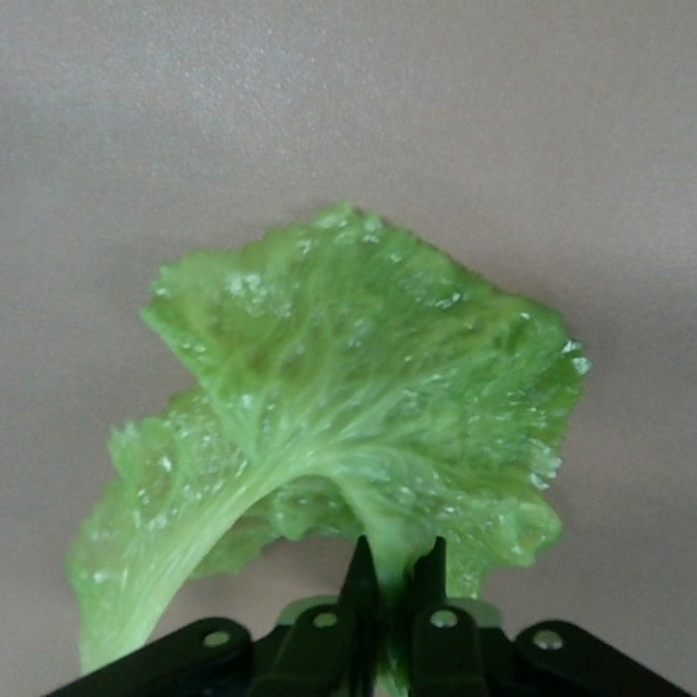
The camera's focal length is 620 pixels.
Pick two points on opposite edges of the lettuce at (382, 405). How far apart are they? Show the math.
Real span ≈ 12.3 cm
Endpoints: (112, 458), (588, 365)
Span in pixels = √((588 - 112)² + (458 - 365)²) = 485 px
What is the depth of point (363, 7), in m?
0.153
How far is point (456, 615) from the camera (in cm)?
11.9
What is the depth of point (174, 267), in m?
0.149
